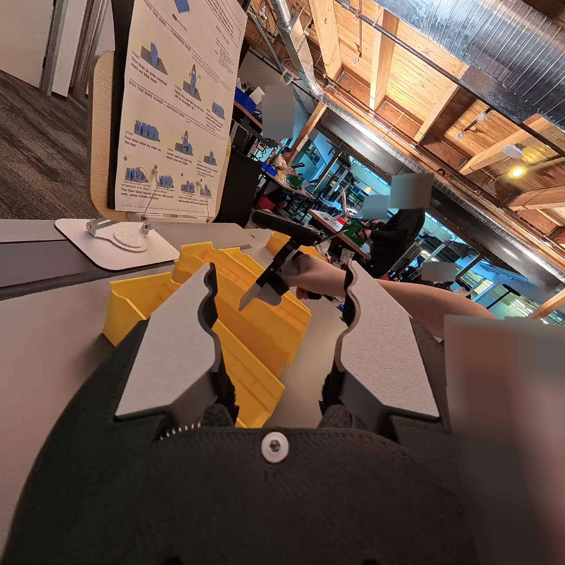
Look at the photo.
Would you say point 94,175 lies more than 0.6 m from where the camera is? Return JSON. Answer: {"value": false}
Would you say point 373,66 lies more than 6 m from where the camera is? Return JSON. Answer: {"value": false}
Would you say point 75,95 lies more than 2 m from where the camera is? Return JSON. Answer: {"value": true}
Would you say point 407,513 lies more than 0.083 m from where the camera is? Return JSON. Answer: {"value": false}
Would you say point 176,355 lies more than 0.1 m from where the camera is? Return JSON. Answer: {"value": false}
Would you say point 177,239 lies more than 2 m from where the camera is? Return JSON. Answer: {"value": false}
